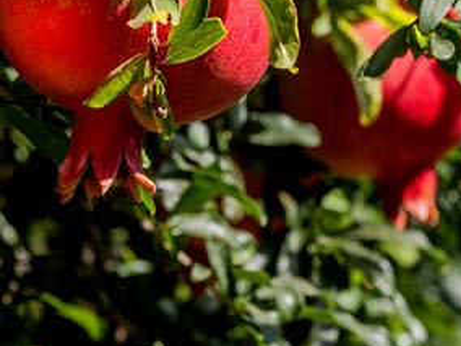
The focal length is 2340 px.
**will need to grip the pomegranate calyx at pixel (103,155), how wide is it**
about 3.5 centimetres

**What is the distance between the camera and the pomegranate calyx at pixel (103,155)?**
about 83.8 centimetres

